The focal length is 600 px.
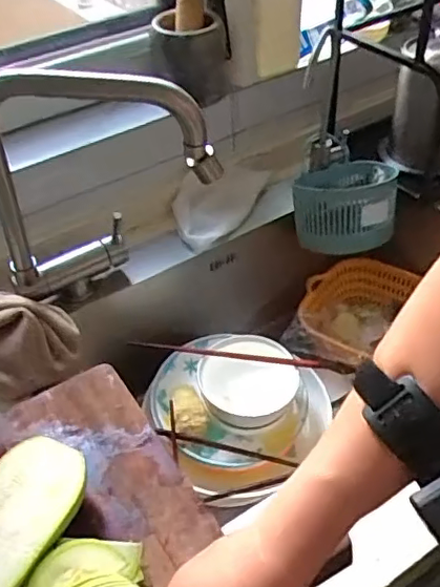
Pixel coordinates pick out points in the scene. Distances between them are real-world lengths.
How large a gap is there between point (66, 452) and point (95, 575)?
0.11m

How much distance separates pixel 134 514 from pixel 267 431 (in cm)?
26.2

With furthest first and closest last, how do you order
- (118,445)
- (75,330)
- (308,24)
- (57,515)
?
(308,24) > (75,330) > (118,445) > (57,515)

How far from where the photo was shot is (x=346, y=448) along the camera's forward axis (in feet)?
1.15

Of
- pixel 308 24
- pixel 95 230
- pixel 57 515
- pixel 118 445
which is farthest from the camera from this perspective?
pixel 308 24

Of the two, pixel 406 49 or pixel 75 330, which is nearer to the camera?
pixel 75 330

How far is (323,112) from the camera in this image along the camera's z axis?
3.185 ft

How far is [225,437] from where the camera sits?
2.538 feet

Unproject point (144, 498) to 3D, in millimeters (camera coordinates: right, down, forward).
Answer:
(-70, 189, 551)

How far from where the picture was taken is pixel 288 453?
0.77 metres

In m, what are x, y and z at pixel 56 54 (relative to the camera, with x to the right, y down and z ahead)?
(-0.213, -0.311, 0.784)

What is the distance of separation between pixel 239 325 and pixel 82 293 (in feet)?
1.00

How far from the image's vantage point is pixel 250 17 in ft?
2.93

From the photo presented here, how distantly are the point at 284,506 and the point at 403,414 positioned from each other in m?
0.09

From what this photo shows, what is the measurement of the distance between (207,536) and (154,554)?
4.9cm

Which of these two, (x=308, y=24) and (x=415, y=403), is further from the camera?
(x=308, y=24)

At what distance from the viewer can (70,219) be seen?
32.07 inches

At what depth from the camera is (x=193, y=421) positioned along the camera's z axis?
2.460 feet

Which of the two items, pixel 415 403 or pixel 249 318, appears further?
pixel 249 318

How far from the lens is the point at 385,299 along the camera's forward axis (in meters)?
1.03

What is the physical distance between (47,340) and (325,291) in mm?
485

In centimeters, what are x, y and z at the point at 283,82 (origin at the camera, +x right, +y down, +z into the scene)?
(9.5, -31.8, 92.0)

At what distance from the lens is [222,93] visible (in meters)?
0.91
